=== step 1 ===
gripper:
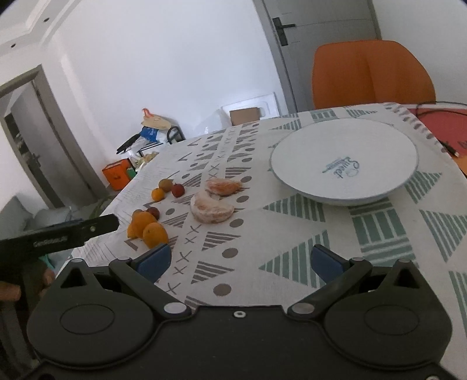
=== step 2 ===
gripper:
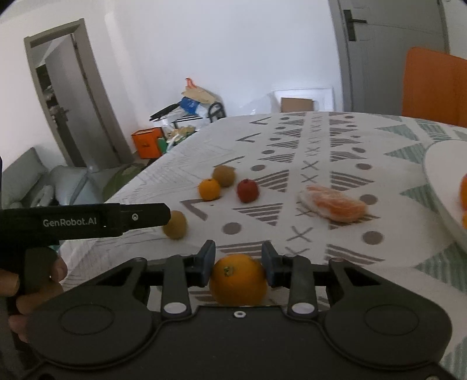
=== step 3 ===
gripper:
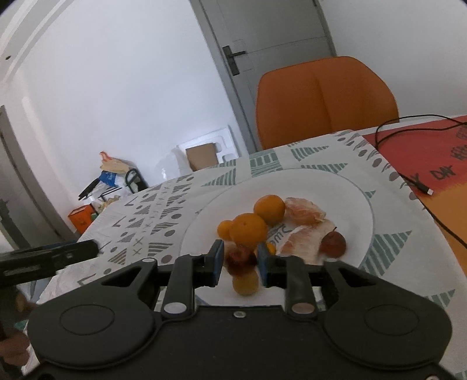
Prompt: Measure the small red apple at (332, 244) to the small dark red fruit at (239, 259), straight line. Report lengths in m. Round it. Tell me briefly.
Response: Somewhere around 0.11m.

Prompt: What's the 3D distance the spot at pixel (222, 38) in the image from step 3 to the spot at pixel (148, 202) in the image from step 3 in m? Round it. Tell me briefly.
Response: Just about 1.40m.

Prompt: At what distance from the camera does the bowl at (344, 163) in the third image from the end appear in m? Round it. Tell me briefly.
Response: Close to 0.29m.

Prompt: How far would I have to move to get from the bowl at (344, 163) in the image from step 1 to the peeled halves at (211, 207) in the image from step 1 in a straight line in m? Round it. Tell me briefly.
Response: Best guess: 0.20m.

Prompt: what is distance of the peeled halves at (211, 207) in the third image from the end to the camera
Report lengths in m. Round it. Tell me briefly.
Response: Roughly 0.30m from the viewpoint.

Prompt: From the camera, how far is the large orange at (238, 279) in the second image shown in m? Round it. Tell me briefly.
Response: Around 0.10m.

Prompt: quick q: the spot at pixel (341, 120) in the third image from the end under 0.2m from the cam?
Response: No.

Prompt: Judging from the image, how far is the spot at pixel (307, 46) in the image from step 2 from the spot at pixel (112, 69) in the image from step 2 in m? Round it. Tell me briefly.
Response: Close to 2.15m.

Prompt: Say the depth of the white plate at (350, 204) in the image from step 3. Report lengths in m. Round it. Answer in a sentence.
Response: It's 0.21m away.

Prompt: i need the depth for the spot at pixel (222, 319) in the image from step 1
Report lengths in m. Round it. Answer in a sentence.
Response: Its depth is about 0.05m.

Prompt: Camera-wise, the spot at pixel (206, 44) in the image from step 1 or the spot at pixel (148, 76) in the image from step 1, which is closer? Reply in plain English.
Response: The spot at pixel (206, 44) in the image from step 1, it seems.

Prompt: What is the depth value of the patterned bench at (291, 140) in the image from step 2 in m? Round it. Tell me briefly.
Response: Approximately 0.32m.

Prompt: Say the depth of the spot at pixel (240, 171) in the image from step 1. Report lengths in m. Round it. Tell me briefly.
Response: Somewhere near 0.37m.

